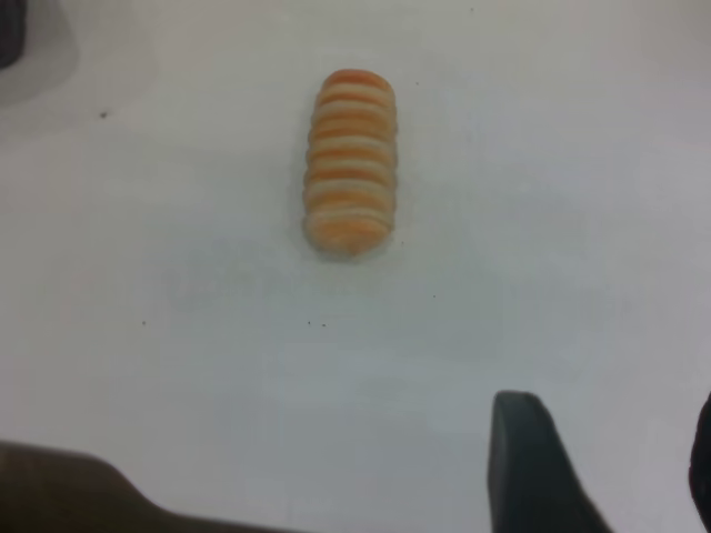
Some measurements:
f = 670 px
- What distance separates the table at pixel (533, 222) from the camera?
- About 0.488 m.
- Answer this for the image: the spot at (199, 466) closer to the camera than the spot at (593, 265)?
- Yes.
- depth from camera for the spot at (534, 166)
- About 0.511 m.
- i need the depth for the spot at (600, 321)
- About 0.457 m.
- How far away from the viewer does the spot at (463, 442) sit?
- About 0.415 m.
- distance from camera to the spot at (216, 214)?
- About 0.474 m.
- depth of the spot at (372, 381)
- About 0.428 m.
